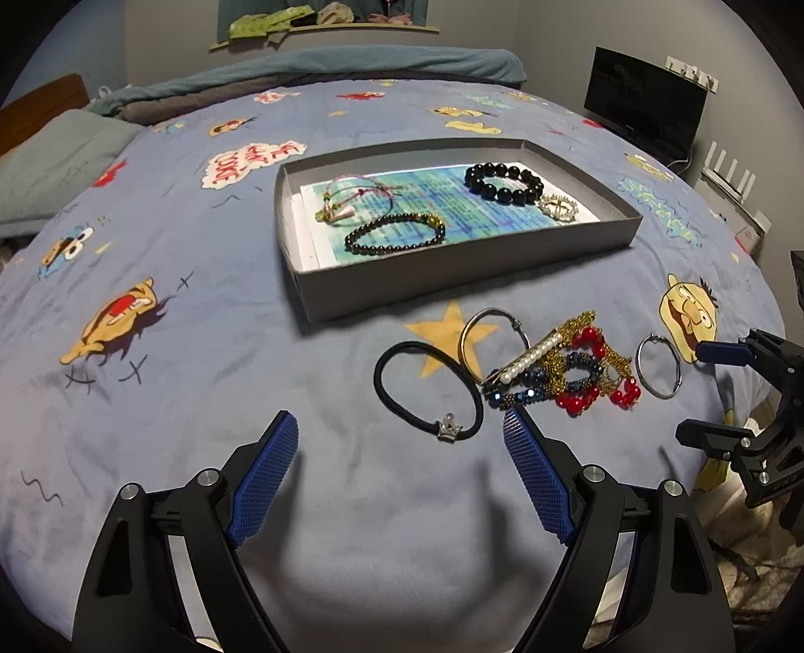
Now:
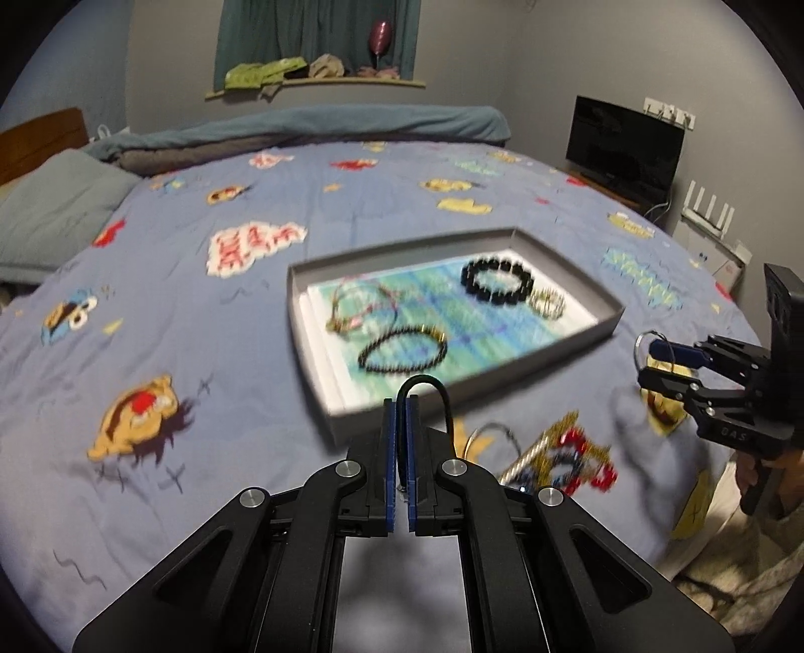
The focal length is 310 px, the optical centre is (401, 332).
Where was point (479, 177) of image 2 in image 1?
[491, 108]
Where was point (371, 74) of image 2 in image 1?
[382, 20]
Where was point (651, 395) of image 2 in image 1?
[674, 316]
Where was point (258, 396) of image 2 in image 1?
[235, 283]
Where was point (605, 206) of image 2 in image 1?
[622, 148]
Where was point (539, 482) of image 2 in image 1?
[551, 385]
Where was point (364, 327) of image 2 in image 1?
[355, 216]
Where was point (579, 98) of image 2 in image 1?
[599, 50]
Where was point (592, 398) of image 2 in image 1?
[610, 301]
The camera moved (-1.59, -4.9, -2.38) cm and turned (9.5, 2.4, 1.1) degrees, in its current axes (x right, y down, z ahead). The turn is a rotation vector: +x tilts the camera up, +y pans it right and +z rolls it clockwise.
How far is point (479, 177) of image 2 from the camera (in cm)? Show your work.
Same point in image 1: (491, 108)
Lens distortion: too large to triangulate
Depth: about 70.1 cm
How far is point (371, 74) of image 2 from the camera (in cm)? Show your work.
Same point in image 1: (382, 20)
Lens distortion: too large to triangulate
Depth: about 186.4 cm
